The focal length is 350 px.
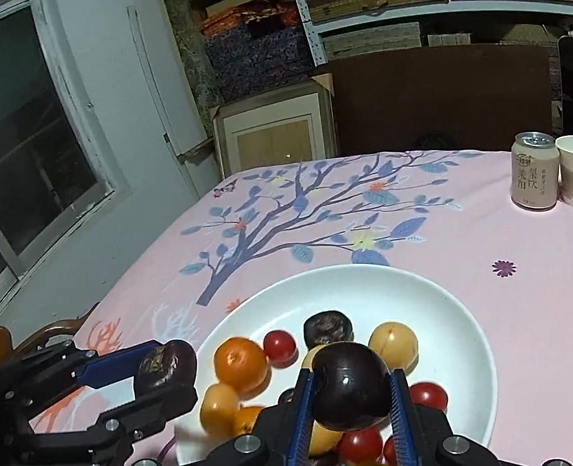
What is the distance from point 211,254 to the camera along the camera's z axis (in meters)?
0.529

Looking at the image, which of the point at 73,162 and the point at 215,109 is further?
the point at 215,109

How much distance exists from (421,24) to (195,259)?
1173mm

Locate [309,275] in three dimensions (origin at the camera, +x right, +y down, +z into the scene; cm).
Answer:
(2.3, 4.3, 34.2)

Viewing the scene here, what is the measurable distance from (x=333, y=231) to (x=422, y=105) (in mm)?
963

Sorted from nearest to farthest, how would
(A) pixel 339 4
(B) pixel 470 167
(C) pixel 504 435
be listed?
1. (C) pixel 504 435
2. (B) pixel 470 167
3. (A) pixel 339 4

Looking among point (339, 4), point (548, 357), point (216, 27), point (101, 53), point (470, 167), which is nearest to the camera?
point (548, 357)

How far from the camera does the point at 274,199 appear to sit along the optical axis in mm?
611

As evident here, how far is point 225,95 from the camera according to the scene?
1.734 metres

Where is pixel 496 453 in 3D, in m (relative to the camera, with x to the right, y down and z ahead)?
(0.138, 0.146, 0.166)

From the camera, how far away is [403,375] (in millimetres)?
104

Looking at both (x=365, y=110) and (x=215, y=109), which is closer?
(x=365, y=110)

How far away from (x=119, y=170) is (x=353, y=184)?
3.987 feet

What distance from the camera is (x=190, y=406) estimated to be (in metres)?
0.158

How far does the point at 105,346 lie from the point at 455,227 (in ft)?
1.631

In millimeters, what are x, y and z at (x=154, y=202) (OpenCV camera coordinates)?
(-623, -156, 1538)

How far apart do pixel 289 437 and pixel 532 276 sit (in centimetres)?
31.7

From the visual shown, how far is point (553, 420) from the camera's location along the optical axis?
162mm

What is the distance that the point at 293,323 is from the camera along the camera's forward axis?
0.328 meters

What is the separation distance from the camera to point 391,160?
0.588m

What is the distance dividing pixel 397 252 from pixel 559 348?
21.3 centimetres

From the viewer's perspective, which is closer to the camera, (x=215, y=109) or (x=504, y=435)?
(x=504, y=435)

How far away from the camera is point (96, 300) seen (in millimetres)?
1307
